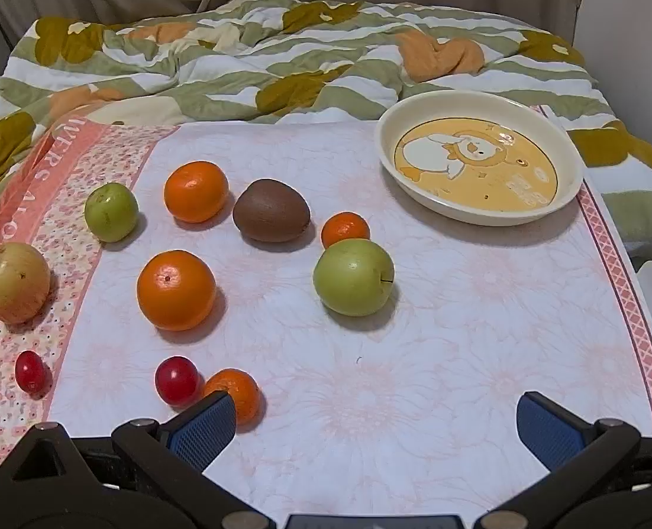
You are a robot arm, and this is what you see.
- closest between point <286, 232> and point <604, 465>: point <604, 465>
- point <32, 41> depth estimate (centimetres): 93
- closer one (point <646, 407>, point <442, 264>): point <646, 407>
